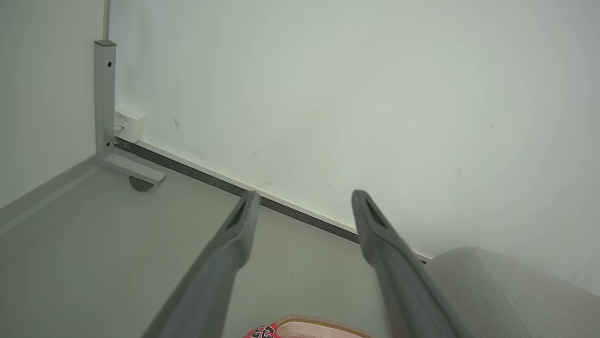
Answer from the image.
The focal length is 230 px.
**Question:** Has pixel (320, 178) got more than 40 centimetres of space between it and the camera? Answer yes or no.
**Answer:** Yes

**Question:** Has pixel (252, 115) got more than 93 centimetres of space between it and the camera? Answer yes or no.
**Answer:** No

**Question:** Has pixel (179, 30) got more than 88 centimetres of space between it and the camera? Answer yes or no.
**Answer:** No

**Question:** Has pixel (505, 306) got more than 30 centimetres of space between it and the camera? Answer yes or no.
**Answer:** Yes

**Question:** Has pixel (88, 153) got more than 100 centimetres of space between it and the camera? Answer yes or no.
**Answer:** No

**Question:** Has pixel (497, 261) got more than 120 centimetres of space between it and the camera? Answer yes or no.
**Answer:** No

